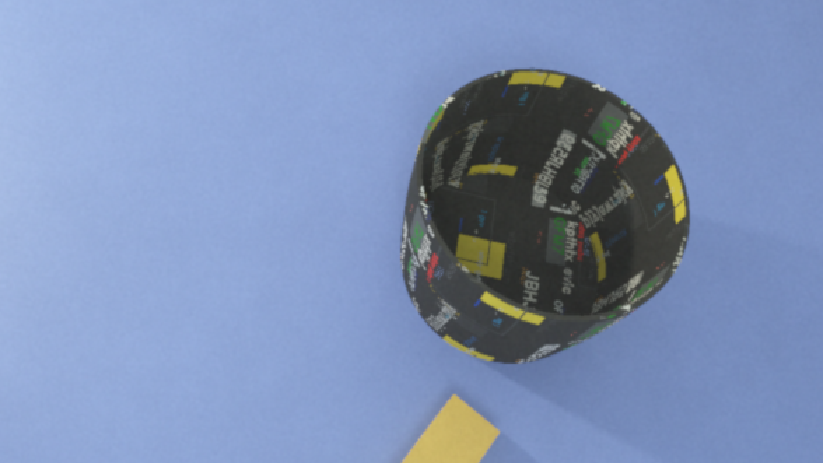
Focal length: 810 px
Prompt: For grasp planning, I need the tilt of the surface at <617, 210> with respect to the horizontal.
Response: 84 deg

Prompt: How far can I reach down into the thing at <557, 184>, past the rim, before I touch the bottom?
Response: 94 millimetres

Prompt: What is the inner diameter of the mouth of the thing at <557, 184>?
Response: 134 millimetres

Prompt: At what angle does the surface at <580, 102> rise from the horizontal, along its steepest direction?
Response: 88 deg

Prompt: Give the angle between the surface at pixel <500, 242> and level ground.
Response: 0 deg

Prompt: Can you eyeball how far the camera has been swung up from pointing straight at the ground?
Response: 27 deg

